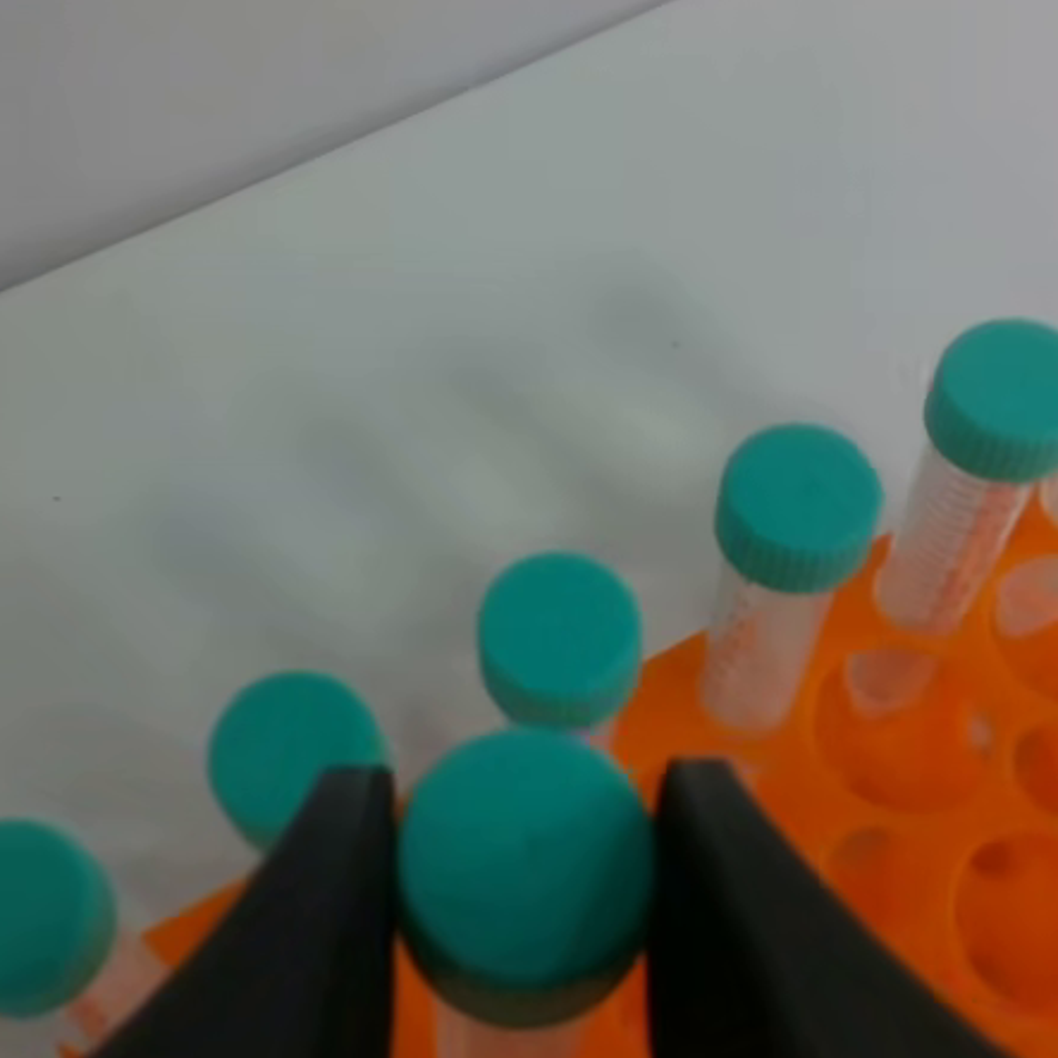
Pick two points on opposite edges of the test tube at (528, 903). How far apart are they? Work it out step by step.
Physical size ≈ 1.8 cm
Edge pixels: (402, 903), (648, 903)
Size in the image = 648 - 402 = 246 px
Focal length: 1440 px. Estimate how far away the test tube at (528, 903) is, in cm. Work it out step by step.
Depth = focal length * physical size / size in the image = 1440 * 1.8 / 246 = 10.5 cm
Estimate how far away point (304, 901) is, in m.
0.097
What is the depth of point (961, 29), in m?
0.403
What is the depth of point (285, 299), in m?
0.361
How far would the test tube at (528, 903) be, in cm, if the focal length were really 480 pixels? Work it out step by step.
Depth = focal length * physical size / size in the image = 480 * 1.8 / 246 = 3.5 cm
